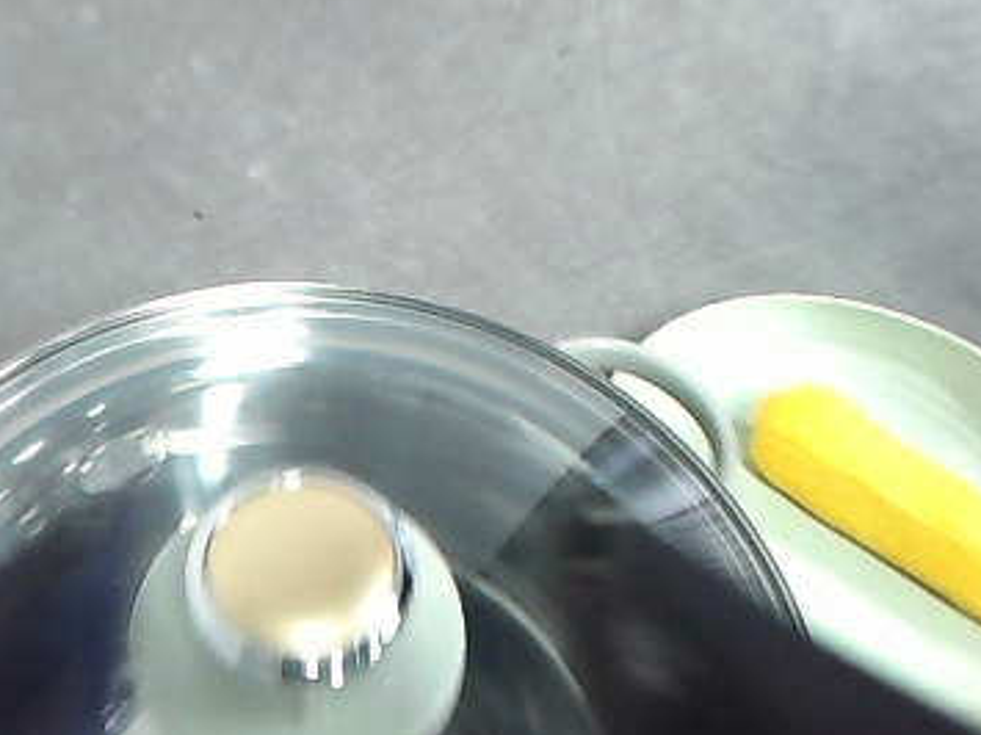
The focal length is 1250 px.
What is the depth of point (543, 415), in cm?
35.6
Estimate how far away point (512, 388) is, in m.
0.361
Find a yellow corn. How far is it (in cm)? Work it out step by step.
Location: (869, 484)
Edge pixels: (903, 570), (962, 480)
Size in pixels = √((962 - 903)² + (570 - 480)²) = 108 px
Real size ≈ 3.9 cm
Depth = focal length × real size / size in pixels = 1250 × 3.9 / 108 = 45.1 cm
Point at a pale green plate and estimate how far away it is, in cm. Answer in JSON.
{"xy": [918, 377], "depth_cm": 53.3}
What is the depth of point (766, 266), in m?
0.592
